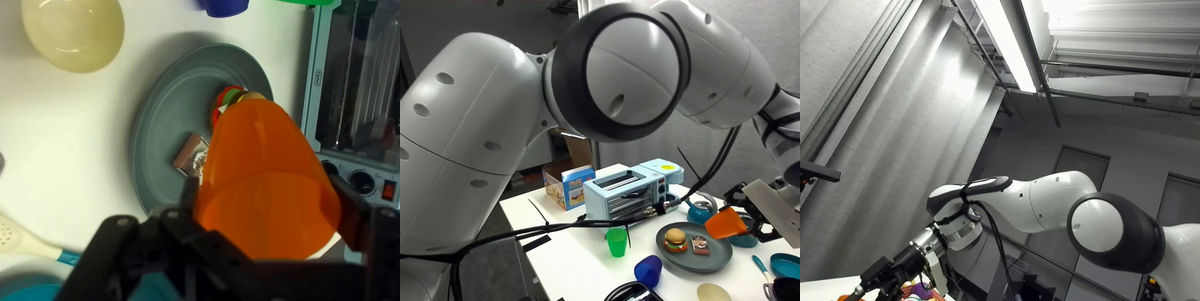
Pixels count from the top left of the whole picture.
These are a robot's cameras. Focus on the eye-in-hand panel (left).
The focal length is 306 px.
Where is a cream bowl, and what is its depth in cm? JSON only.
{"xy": [74, 33], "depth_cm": 26.2}
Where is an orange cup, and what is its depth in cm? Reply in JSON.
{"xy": [260, 146], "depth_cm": 16.0}
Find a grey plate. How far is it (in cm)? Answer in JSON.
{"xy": [159, 125], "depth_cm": 35.6}
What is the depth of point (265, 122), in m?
0.176
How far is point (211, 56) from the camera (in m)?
0.367
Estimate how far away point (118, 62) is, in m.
0.313
